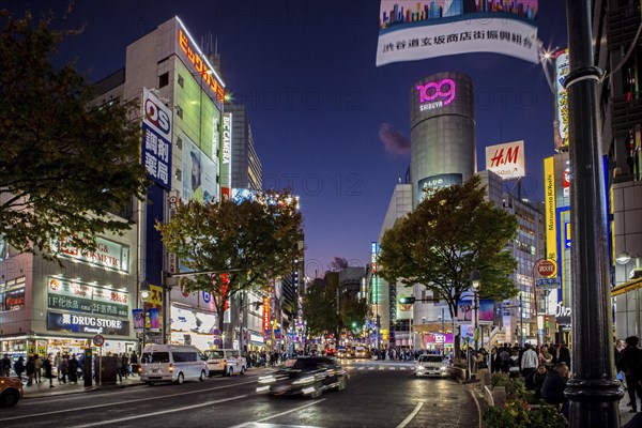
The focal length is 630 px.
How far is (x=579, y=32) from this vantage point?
234 inches

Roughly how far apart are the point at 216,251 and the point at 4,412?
2705cm

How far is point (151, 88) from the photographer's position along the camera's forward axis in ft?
188

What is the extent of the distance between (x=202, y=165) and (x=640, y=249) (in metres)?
44.0

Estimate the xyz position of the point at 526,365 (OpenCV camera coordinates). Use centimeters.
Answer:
(741, 545, 2256)

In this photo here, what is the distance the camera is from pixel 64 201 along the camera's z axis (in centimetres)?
2064

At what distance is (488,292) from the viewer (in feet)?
145

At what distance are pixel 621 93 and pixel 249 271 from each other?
28.1 metres

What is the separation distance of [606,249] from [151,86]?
5644 centimetres

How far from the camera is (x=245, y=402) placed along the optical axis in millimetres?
20453

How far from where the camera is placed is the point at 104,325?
143 feet

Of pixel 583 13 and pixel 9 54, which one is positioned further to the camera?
pixel 9 54

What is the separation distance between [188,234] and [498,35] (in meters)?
42.0

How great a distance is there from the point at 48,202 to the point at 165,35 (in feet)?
135

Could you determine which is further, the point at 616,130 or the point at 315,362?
the point at 616,130

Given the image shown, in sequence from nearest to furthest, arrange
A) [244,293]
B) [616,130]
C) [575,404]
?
[575,404], [616,130], [244,293]

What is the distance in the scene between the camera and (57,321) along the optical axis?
38.2 m

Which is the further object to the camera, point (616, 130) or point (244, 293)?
point (244, 293)

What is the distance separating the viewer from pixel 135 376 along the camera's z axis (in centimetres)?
4341

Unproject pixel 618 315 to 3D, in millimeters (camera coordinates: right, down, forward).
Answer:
(14383, 4880, 30281)

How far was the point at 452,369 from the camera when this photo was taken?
38.5 meters

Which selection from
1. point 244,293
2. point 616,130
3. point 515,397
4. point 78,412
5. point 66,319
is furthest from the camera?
point 244,293

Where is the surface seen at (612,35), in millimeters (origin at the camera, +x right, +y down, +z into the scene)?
(14378, -8785, 30938)
